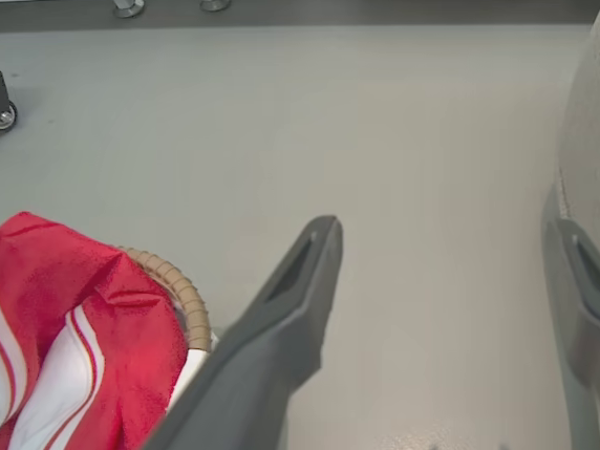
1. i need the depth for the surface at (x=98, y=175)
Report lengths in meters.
~0.566 metres.
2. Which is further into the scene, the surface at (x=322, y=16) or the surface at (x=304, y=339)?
The surface at (x=322, y=16).
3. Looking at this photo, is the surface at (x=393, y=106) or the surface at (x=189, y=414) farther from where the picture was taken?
The surface at (x=393, y=106).
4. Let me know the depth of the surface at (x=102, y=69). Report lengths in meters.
~0.651 metres.
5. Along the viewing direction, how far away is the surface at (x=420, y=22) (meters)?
~0.584 metres.
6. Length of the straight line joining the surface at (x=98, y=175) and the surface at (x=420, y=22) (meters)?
~0.385 metres.
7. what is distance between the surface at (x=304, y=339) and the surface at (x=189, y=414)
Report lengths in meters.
~0.022 metres.
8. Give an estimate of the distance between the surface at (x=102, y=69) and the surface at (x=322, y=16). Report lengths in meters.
~0.263 metres.
